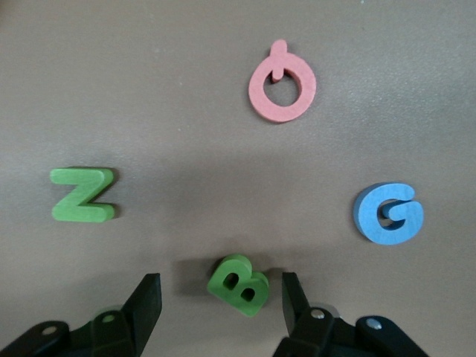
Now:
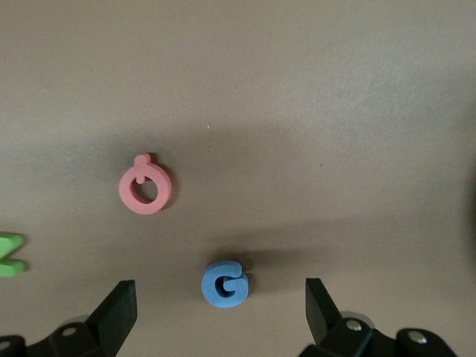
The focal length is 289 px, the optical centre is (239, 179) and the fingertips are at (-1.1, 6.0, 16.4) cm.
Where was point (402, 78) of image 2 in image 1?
out of view
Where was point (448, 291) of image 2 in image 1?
out of view
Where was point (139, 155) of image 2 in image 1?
[277, 41]
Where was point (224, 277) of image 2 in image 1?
[391, 200]
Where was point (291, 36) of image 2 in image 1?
out of view
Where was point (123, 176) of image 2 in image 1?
[255, 71]
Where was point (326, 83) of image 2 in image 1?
out of view
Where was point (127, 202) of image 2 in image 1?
[259, 106]
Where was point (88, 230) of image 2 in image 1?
[201, 154]
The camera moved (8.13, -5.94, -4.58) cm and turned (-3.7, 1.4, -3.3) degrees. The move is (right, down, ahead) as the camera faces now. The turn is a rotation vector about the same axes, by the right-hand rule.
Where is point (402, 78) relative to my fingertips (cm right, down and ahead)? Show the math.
Same point in image 1: out of view, so can't triangulate
Depth by eye ≈ 16.8 cm
Right of the camera ≈ 9.6 cm
Down from the camera ≈ -6.0 cm
From the fingertips = (right, down, depth) - fingertips = (9.6, -6.0, 16.8) - (-1.1, 6.0, 16.4) = (10.7, -12.0, 0.4) cm
Between the fingers? no
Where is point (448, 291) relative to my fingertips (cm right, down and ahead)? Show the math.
Same point in image 1: out of view, so can't triangulate
Depth by eye ≈ 18.8 cm
Right of the camera ≈ 13.7 cm
Down from the camera ≈ 7.4 cm
From the fingertips = (right, down, depth) - fingertips = (13.7, 7.4, 18.8) - (-1.1, 6.0, 16.4) = (14.8, 1.4, 2.4) cm
Between the fingers? no
